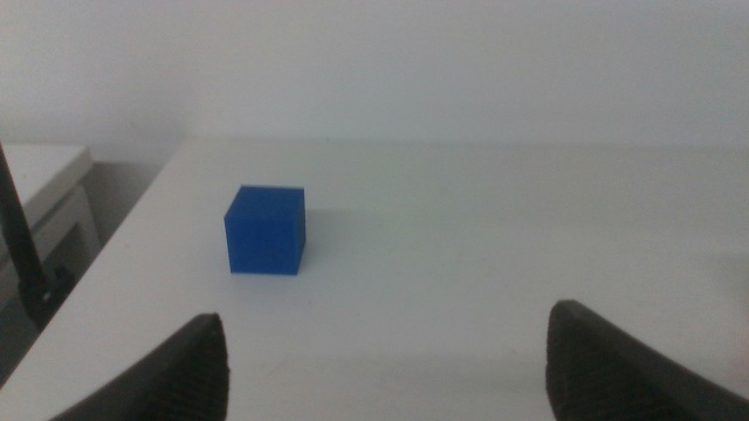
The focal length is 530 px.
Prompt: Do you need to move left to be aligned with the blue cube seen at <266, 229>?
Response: yes

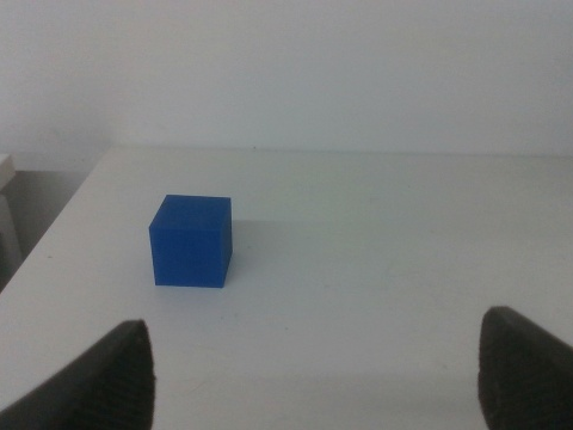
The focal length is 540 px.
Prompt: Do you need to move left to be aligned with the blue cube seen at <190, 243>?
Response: yes

